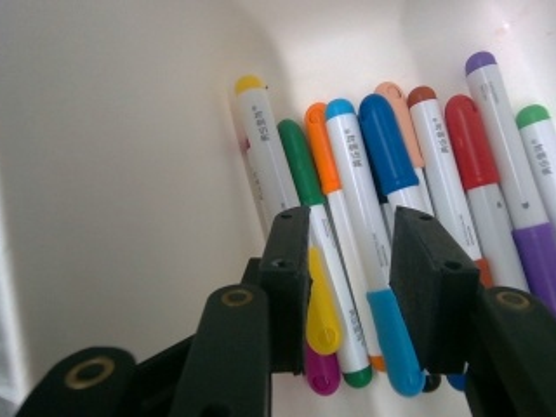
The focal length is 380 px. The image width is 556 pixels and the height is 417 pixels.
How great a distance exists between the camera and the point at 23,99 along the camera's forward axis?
74 mm

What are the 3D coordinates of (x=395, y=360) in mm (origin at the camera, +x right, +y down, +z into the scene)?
(52, 67, 161)

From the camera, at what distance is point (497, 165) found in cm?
17.0

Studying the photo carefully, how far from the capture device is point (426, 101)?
0.18 m

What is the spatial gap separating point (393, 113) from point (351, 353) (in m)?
0.12

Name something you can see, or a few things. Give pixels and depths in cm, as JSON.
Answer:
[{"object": "light-blue marker", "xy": [355, 198], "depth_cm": 17.7}]

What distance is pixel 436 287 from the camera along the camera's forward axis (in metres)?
0.07

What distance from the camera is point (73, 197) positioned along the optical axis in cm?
8.2

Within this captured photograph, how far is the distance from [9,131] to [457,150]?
6.63 inches

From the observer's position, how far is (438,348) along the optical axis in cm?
7.3

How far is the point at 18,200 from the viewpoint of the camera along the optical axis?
2.71 inches

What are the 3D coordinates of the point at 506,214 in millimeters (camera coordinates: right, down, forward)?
(106, 3, 166)

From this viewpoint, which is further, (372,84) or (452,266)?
(372,84)

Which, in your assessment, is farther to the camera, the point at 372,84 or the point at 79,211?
the point at 372,84

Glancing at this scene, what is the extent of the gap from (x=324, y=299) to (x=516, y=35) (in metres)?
0.17

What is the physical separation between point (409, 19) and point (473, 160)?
0.270ft

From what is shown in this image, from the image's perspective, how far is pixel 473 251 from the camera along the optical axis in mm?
166
